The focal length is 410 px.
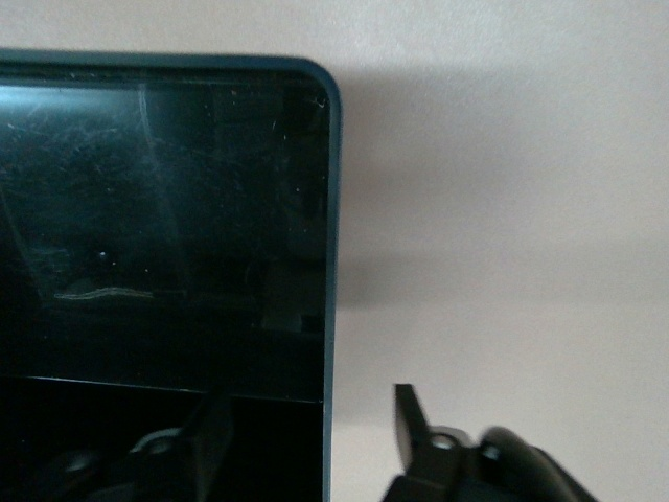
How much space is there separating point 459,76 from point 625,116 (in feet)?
0.30

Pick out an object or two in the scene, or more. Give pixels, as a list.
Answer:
- black box (332, 208)

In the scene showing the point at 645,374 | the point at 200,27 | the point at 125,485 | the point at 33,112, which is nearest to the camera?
the point at 125,485

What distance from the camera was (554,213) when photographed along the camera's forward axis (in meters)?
0.24

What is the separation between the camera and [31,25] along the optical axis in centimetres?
21.7

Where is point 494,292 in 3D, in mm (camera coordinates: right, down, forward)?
(101, 26, 260)

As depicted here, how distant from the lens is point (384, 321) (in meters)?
0.28

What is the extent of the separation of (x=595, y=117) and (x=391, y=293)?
15.1cm

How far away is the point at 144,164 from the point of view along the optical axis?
9.50 inches

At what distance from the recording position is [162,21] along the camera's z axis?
210mm

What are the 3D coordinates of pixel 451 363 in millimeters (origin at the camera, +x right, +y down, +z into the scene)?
(81, 79, 286)

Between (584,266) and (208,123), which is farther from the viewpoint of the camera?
(584,266)

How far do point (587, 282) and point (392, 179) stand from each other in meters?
0.14

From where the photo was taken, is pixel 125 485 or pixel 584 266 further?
pixel 584 266

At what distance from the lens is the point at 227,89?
0.22 meters

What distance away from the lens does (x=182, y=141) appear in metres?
0.23

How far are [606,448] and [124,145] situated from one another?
400mm

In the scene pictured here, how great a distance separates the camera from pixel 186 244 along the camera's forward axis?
0.851 feet
